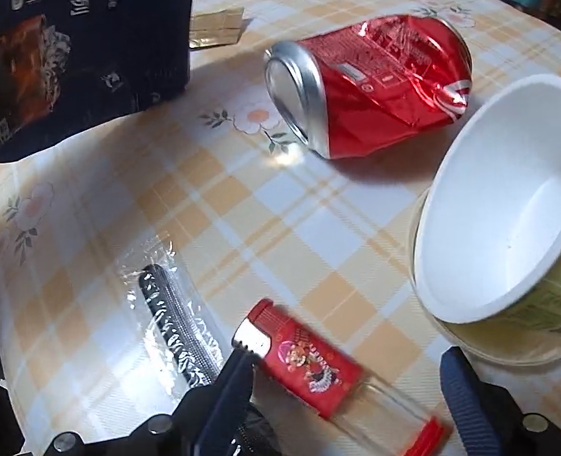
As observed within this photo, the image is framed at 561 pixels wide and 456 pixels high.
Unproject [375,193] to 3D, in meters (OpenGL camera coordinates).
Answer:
(0.045, 0.017, -0.162)

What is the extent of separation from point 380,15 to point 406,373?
0.298 m

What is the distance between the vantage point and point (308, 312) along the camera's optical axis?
0.137m

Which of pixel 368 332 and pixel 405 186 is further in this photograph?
pixel 405 186

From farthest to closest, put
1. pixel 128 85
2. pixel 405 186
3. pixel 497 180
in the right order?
pixel 128 85
pixel 405 186
pixel 497 180

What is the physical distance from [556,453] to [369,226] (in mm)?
120

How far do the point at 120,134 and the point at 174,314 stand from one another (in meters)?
0.143

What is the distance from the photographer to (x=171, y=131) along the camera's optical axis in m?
0.210

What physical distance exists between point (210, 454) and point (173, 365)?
2.61 inches

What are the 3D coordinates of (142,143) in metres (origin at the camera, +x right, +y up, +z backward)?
(-0.090, 0.055, -0.210)

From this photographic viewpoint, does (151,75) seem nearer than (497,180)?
No

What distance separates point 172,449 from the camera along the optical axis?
0.069 metres

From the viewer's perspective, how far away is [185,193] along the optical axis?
18.0 cm

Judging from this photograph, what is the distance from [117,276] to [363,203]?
0.411 ft

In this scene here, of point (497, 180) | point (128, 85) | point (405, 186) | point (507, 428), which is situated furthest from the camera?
point (128, 85)

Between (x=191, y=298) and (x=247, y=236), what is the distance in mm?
37

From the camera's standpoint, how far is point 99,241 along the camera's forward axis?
17.4 centimetres

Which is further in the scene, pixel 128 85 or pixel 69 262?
pixel 128 85

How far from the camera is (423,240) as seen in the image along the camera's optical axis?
0.421 feet

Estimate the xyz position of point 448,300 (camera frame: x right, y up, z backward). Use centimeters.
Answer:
(5.4, -2.3, -10.3)

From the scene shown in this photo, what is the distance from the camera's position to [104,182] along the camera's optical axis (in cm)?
19.8

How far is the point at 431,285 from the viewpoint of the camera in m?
0.111

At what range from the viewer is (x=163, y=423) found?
7.4 centimetres
